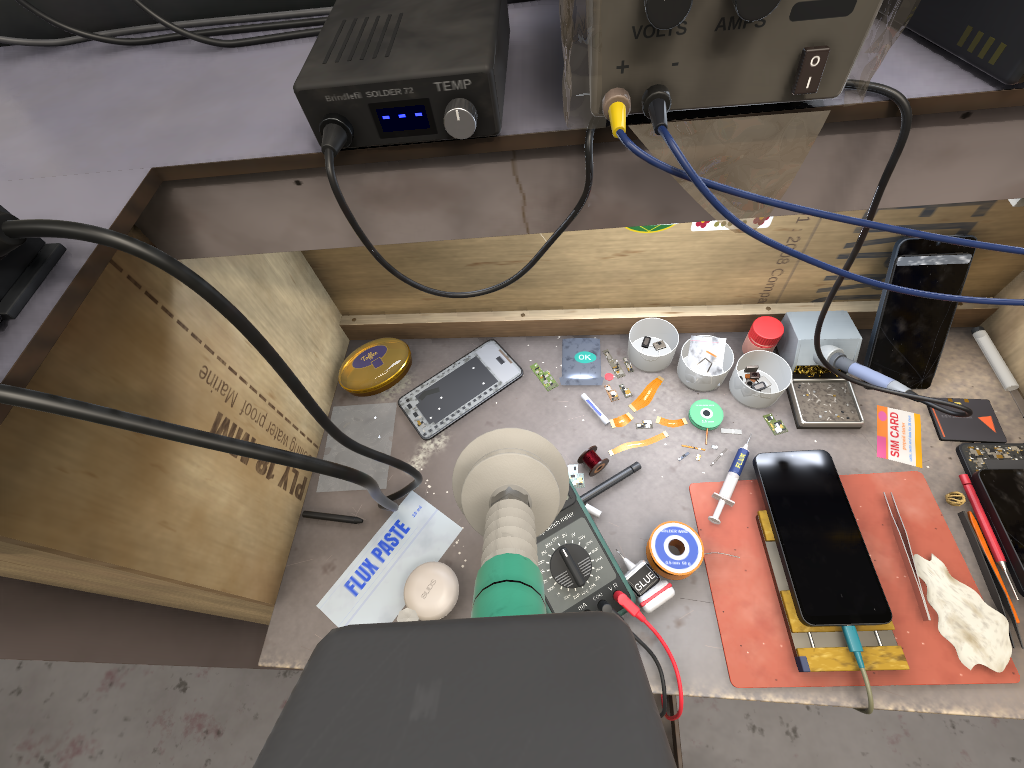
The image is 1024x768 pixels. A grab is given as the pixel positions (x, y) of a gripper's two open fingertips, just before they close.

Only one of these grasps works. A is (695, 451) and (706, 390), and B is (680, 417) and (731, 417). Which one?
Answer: B

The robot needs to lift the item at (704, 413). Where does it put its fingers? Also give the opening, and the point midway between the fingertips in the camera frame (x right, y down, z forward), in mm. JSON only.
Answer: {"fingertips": [[680, 403], [731, 426]], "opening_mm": 60, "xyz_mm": [225, 36, 566]}

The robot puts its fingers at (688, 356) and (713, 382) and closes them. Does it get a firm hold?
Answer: No

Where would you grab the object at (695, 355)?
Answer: [[675, 360], [731, 378]]

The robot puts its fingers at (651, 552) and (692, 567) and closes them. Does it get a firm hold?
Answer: No

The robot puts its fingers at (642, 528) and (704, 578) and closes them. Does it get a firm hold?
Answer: Yes

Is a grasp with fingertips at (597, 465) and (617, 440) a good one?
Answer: No

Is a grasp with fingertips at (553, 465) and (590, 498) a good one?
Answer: No

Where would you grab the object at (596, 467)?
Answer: [[576, 476], [608, 452]]

